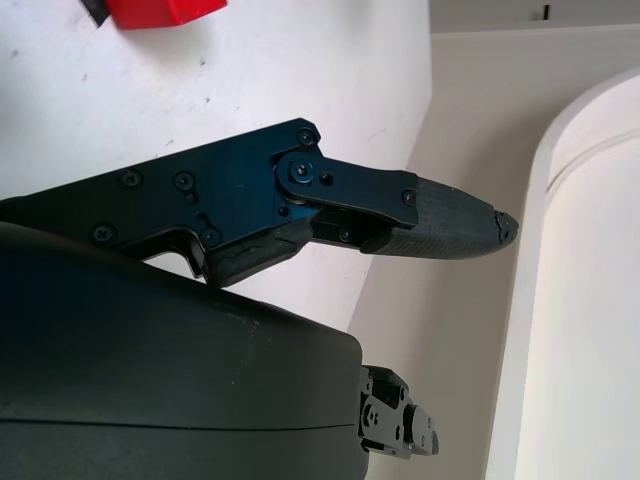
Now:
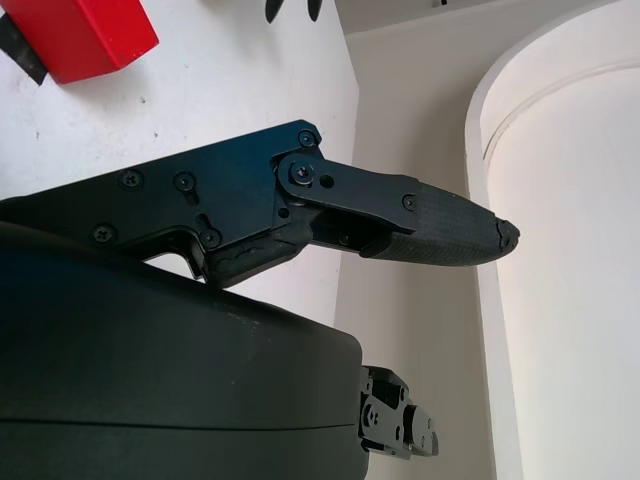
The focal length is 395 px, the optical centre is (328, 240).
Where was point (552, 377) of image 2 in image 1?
[565, 439]
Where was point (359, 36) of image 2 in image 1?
[446, 37]
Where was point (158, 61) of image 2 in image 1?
[226, 23]
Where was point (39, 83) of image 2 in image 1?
[98, 25]
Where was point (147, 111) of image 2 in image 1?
[204, 73]
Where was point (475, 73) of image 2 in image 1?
[560, 99]
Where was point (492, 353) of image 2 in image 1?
[505, 398]
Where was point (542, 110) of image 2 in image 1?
[626, 153]
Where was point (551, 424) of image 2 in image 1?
out of view
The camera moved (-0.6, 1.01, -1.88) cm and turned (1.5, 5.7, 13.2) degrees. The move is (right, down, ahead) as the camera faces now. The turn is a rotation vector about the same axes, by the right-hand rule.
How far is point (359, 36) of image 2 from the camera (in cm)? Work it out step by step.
Same point in image 1: (446, 37)
Lens distortion: small
Corrected for the turn = (446, 37) rotated by (-1.5, -5.7, -13.2) degrees = (357, 37)
Shift in x = 357 - 359 = -2 px, too small to triangulate
Depth: about 130.5 cm
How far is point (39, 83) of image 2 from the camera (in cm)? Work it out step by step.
Same point in image 1: (98, 25)
Lens distortion: small
Corrected for the turn = (98, 25) rotated by (-1.5, -5.7, -13.2) degrees = (0, 89)
Shift in x = 0 - 39 = -39 px
Pixels from centre = 0 - 328 = -328 px
Depth = (focal length * move right - pixels from centre * move ahead) / shift = (395 * (-0.6) - (-328) * (-1.88)) / (-39) = (-237 - 616.64) / (-39) = -853.64 / (-39) = 21.9 cm
